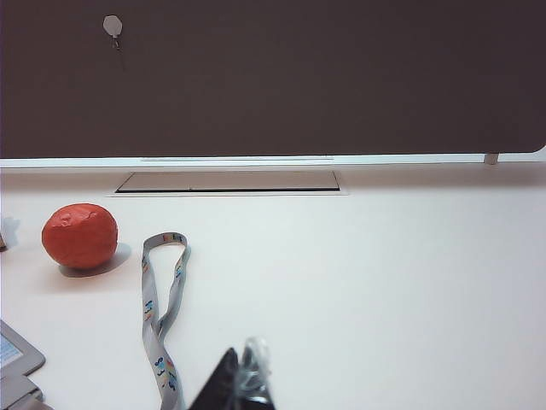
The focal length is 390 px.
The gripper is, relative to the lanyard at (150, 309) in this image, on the right.
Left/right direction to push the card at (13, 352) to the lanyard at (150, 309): right.
